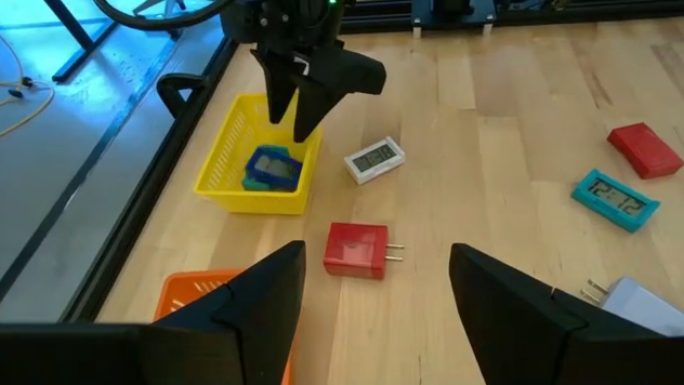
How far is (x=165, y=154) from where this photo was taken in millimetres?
450

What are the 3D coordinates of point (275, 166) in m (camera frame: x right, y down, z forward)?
(-0.075, -0.030, 0.398)

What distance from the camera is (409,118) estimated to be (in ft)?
1.481

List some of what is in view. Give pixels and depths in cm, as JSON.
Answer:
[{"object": "red plug block", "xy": [357, 249], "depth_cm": 32.3}]

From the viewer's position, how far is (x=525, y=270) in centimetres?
31.6

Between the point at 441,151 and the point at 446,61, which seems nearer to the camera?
the point at 441,151

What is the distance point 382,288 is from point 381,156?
0.153 meters

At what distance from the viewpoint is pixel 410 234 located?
353mm

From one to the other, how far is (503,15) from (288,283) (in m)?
0.594

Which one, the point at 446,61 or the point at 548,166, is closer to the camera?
the point at 548,166

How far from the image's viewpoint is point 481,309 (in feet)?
0.279

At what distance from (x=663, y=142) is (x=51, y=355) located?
490 mm

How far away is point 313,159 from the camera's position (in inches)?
15.52

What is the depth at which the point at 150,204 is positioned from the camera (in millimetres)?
417

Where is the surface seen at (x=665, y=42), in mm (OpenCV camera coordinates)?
(440, -204, 473)

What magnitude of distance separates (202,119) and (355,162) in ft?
0.824

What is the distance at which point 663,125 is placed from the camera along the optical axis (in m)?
0.390

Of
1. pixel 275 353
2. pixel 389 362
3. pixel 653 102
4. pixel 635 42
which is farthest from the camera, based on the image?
pixel 635 42
